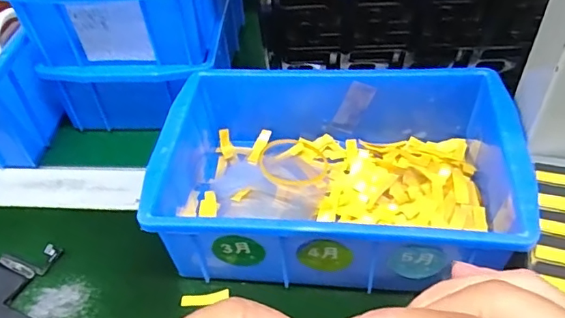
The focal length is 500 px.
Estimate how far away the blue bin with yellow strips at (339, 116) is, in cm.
30.7
